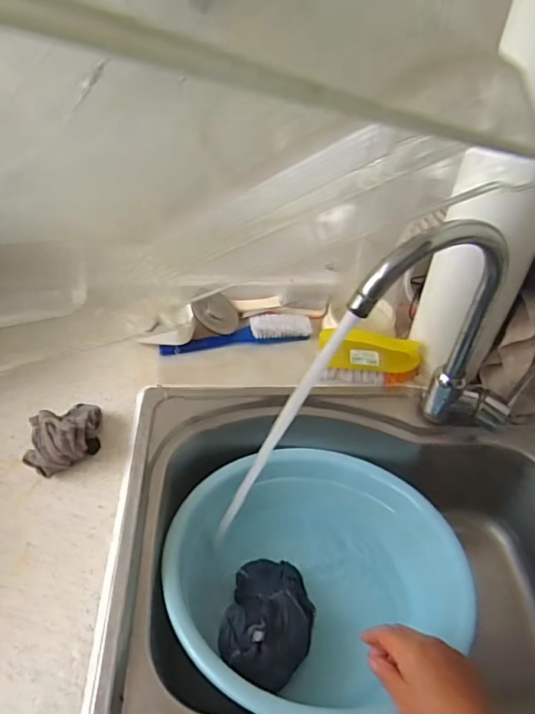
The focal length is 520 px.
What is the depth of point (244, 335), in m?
0.778
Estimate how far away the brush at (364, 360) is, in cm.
73.4
